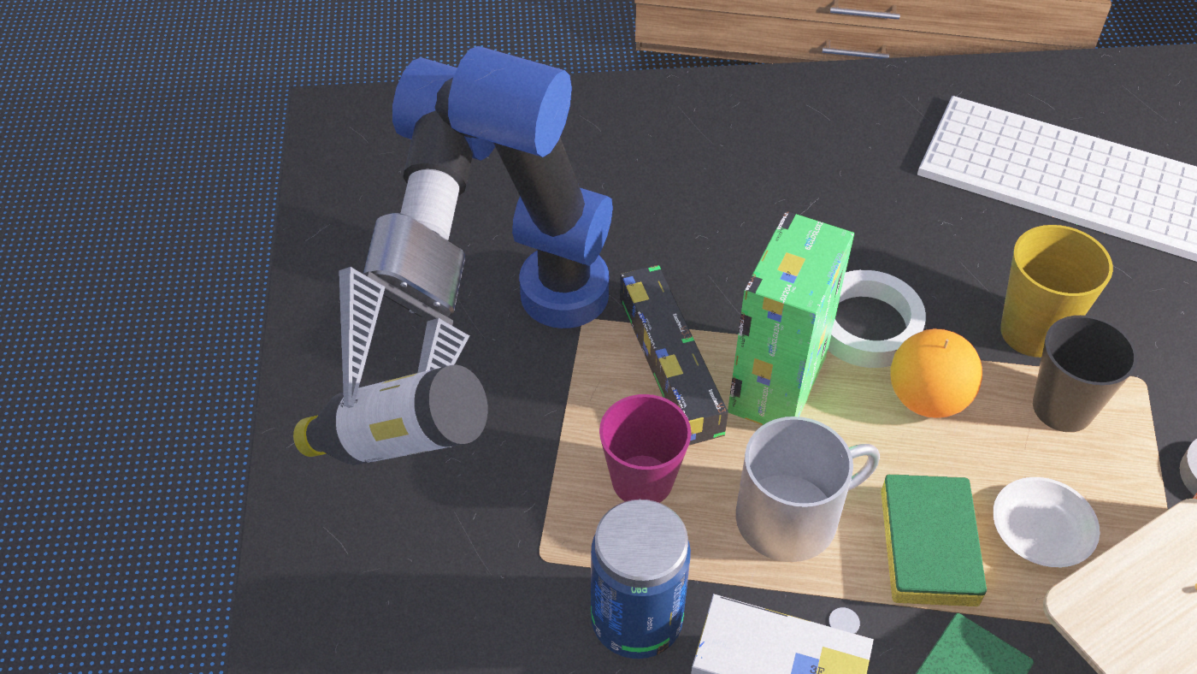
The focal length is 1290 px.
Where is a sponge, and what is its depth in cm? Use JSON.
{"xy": [932, 540], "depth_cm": 107.1}
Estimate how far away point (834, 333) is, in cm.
121.5
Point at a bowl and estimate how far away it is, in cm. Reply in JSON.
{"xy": [1046, 522], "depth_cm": 110.9}
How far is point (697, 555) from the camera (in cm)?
109.1
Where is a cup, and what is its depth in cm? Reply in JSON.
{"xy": [644, 444], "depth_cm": 114.0}
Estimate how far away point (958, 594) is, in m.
1.048
